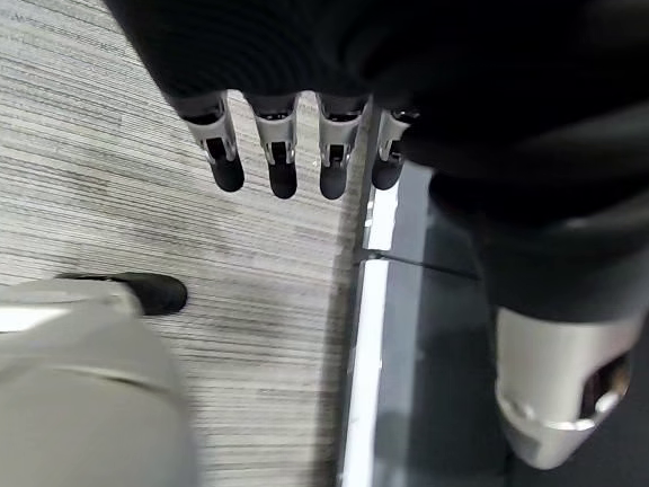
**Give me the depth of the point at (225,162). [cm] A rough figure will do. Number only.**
17

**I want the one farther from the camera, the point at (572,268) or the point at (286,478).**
point at (286,478)

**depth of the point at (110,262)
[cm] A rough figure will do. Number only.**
57

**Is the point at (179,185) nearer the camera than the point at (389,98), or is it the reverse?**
point at (389,98)

